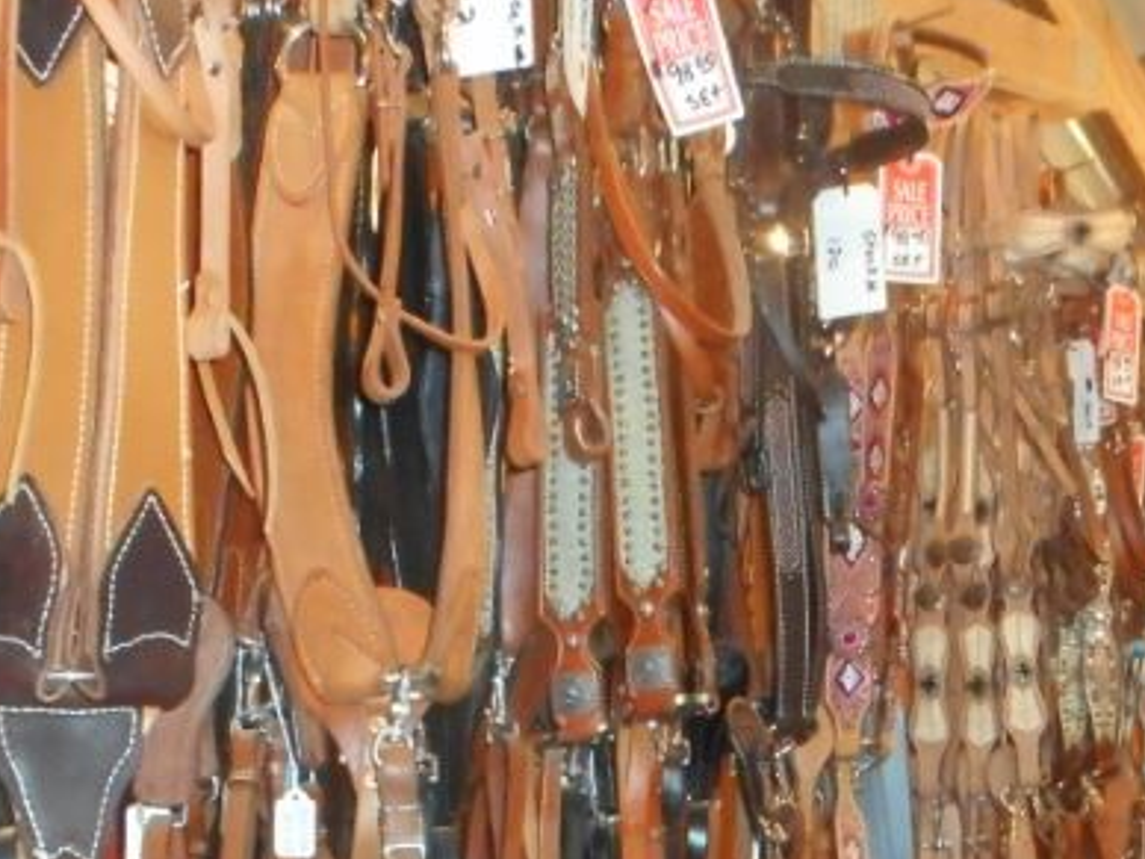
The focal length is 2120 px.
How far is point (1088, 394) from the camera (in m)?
3.75
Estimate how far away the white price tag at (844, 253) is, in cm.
258.8
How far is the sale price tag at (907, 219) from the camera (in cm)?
288.1
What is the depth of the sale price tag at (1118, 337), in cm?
371.9
